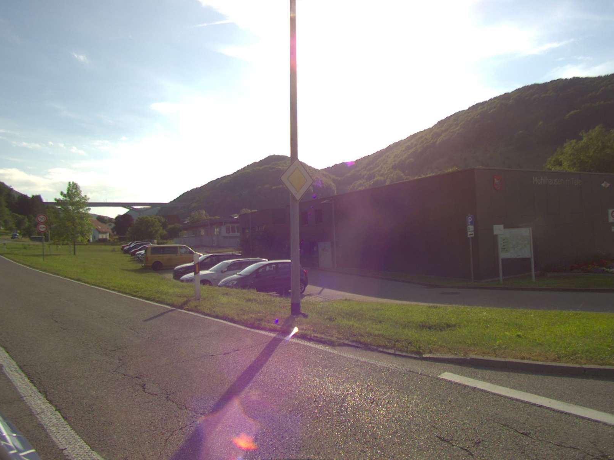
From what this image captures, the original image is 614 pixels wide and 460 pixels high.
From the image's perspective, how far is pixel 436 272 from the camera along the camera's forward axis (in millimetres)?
21993

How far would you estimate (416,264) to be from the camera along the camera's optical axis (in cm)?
2339

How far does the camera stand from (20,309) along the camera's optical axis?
788cm

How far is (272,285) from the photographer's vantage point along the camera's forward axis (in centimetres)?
1606

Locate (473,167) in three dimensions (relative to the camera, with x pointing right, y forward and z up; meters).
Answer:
(9.07, 21.01, 3.33)

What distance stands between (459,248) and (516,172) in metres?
5.22

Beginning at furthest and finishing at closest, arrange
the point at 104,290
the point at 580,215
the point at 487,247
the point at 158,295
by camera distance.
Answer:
1. the point at 580,215
2. the point at 487,247
3. the point at 104,290
4. the point at 158,295

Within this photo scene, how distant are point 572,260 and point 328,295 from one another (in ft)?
41.5

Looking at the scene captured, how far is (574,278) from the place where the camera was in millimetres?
17118

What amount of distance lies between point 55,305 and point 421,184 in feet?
63.9

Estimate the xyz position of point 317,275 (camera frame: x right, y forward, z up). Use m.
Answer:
(0.73, 25.60, -2.92)

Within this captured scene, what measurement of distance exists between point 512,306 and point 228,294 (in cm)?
853

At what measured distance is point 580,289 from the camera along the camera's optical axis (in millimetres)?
13854

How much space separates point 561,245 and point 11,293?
26388 millimetres

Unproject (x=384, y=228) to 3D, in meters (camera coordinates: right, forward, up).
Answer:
(5.20, 25.74, 0.09)

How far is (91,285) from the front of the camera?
484 inches

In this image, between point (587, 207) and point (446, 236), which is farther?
point (587, 207)

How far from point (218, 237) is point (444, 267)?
53.3 metres

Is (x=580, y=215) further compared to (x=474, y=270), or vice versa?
(x=580, y=215)

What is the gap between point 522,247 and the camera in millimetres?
16832

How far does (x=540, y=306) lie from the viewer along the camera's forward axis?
1083 centimetres

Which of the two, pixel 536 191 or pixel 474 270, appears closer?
pixel 474 270

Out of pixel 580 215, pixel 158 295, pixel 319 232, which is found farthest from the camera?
pixel 319 232
